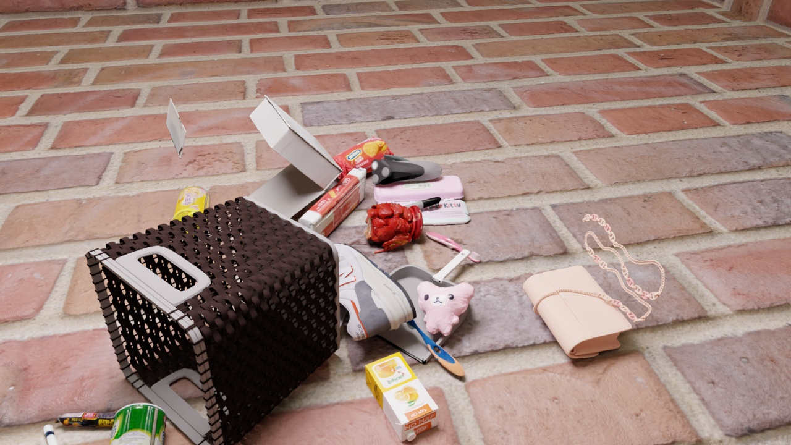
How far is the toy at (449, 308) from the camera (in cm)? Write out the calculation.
Edges: (417, 292), (473, 292)
Physical span ≈ 9.3 cm
Span in the image = 473 − 417 = 56 px
Focal length ≈ 570 px
Distance from the camera = focal length × physical span / span in the image = 570 × 9.3 / 56 = 94.7 cm
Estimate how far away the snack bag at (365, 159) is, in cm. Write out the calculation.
Edges: (339, 178), (391, 151)
Physical span ≈ 14.1 cm
Span in the image = √((391 − 339)² + (178 − 151)²) = 59 px
Distance from the camera = focal length × physical span / span in the image = 570 × 14.1 / 59 = 136.2 cm
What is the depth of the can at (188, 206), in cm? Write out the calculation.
Edges: (175, 204), (209, 204)
Physical span ≈ 7.1 cm
Span in the image = 209 − 175 = 34 px
Distance from the camera = focal length × physical span / span in the image = 570 × 7.1 / 34 = 119.0 cm
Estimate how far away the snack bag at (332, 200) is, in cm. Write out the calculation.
Edges: (304, 225), (365, 169)
Physical span ≈ 17.4 cm
Span in the image = √((365 − 304)² + (225 − 169)²) = 83 px
Distance from the camera = focal length × physical span / span in the image = 570 × 17.4 / 83 = 119.5 cm
